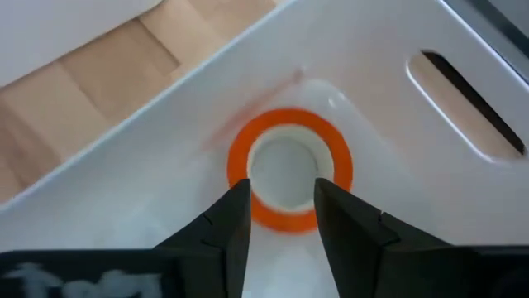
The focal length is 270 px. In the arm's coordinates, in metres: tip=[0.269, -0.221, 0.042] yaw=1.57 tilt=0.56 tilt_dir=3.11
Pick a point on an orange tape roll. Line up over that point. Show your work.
Orange tape roll: at (288, 170)
Spot straight below the gripper: (282, 197)
Offset right in the picture ≈ 0.003 m
Offset up in the picture ≈ 0.014 m
Picture right, in the arm's axes = (cos(yaw), sin(yaw)) = (cos(1.57), sin(1.57)) = (0.001, 1.000)
Picture up, in the arm's axes = (-sin(yaw), cos(yaw)) = (-1.000, 0.001)
Move = offset right × picture right + offset up × picture up = 0.003 × (0.001, 1.000) + 0.014 × (-1.000, 0.001) = (-0.014, 0.003) m
Goal = tip + move = (0.269, -0.221) + (-0.014, 0.003) = (0.255, -0.218) m
Length of the move = √((-0.014)² + 0.003²) = 0.014 m
Lined up to begin with (within 0.02 m)? 0.014 < 0.02, so yes
